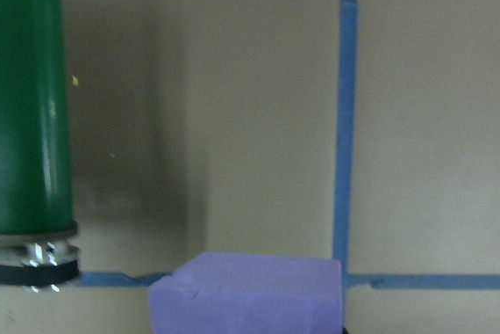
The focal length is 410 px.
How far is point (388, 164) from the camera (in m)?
0.246
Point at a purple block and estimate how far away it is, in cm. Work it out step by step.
Position in the image: (249, 323)
Opposite edges: (154, 332), (341, 332)
Span in the image = 341 − 154 = 187 px
Real span ≈ 6.1 cm
Depth = focal length × real span / span in the image = 410 × 6.1 / 187 = 13.4 cm
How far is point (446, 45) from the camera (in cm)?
23.3
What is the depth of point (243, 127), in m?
0.241
